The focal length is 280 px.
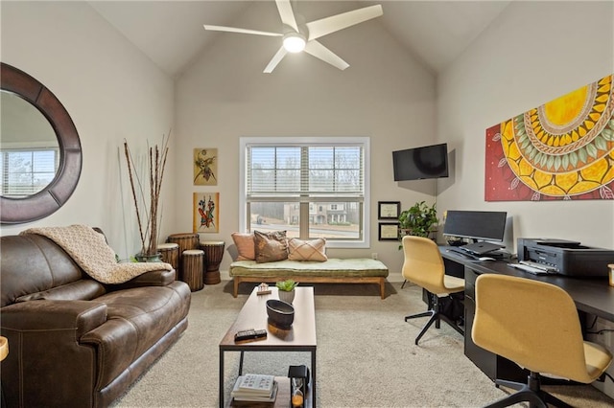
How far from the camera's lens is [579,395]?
73.6 inches

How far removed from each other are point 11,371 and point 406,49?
17.9 feet

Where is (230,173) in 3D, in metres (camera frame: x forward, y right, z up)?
(4.54, -1.23, 0.49)

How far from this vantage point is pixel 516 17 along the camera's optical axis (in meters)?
2.74

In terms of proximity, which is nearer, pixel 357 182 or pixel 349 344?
pixel 349 344

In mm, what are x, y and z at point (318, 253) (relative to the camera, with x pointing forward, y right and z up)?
(4074, 173, -714)

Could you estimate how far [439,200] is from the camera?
14.2ft

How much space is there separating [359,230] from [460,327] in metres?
2.12

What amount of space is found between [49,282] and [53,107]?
151 centimetres

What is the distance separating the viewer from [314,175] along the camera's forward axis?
4.62m

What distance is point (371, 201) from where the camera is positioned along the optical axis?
452 cm

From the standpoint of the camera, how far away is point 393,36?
443 cm

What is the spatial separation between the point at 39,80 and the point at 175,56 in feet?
6.95

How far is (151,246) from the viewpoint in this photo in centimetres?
342

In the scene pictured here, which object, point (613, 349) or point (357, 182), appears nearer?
point (613, 349)

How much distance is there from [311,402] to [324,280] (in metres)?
2.15

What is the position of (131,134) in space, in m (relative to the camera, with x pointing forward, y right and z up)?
(3.54, -2.19, 0.87)

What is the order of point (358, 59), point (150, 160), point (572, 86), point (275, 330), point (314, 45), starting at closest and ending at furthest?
1. point (275, 330)
2. point (572, 86)
3. point (314, 45)
4. point (150, 160)
5. point (358, 59)

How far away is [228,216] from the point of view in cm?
454

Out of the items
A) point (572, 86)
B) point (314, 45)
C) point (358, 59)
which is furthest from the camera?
point (358, 59)

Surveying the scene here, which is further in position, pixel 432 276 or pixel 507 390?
pixel 432 276

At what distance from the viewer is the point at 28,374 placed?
60.9 inches

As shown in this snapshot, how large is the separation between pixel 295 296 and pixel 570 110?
2563 millimetres
